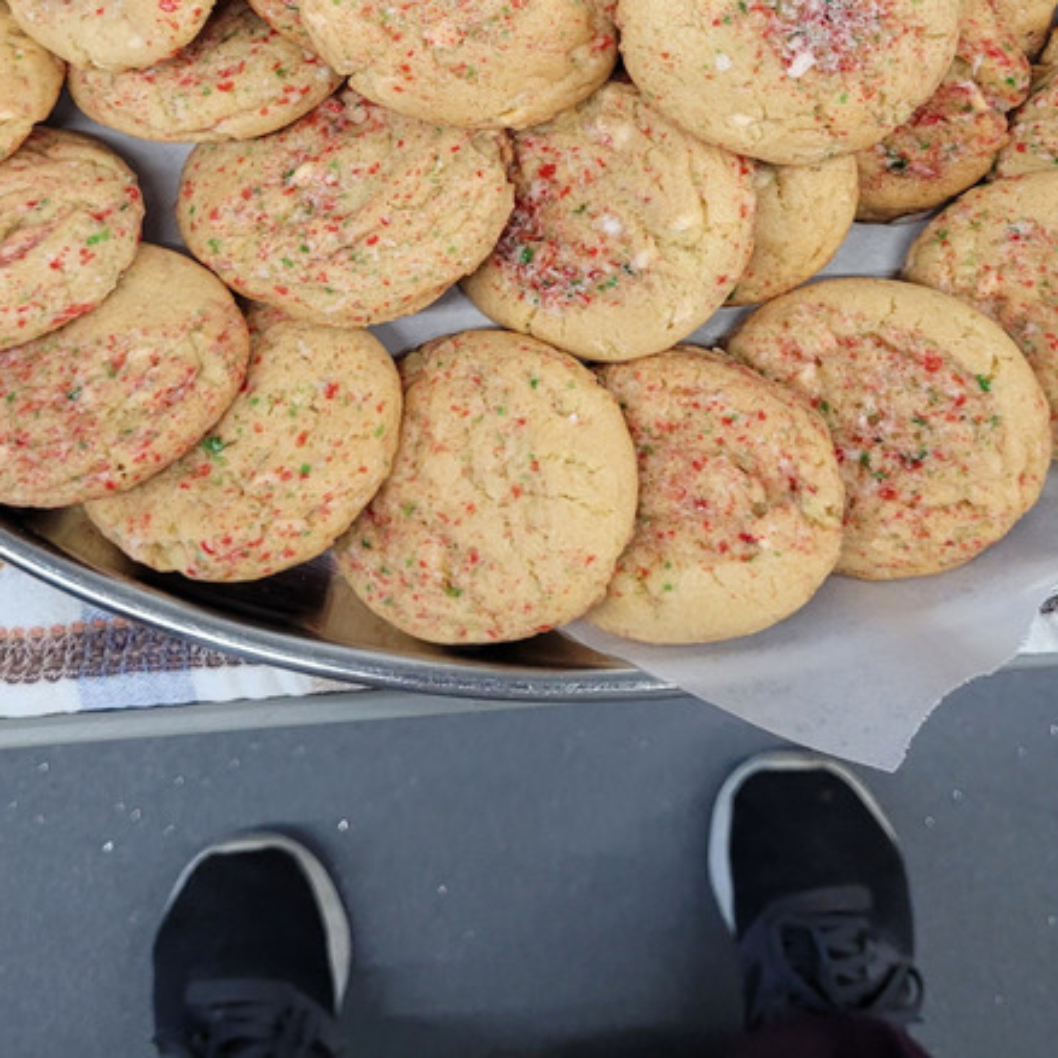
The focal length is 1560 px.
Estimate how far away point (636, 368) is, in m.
0.63
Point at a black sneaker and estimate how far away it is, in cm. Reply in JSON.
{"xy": [812, 892], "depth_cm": 85.2}
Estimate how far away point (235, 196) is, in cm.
60.6
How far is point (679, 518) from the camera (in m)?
0.61
